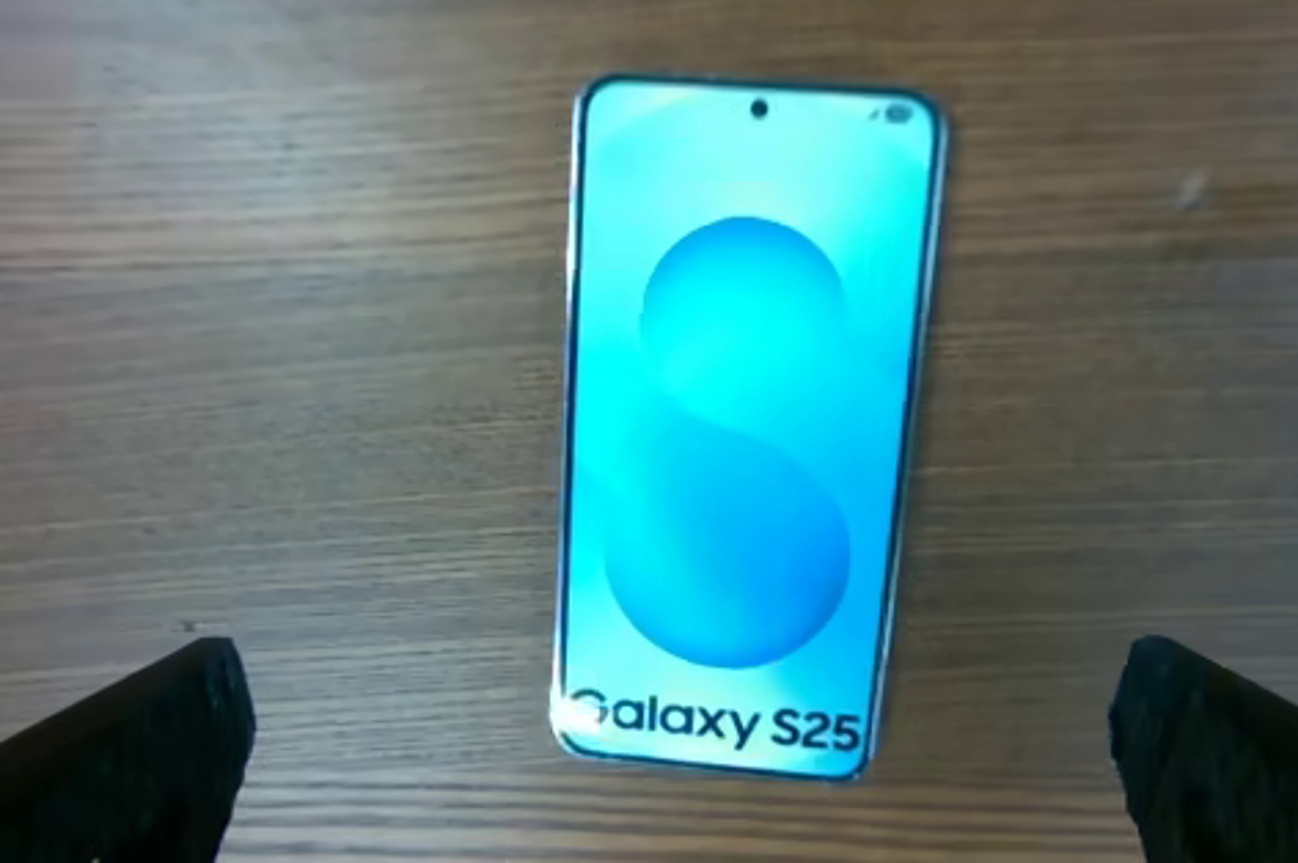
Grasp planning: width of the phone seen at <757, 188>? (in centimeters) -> The phone seen at <757, 188> is roughly 7.0 cm across.
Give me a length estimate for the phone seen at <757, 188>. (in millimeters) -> Based on the photo, the length of the phone seen at <757, 188> is estimated at 144 mm.
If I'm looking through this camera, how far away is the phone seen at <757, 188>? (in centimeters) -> In camera coordinates, the phone seen at <757, 188> has a depth of 17.2 cm.
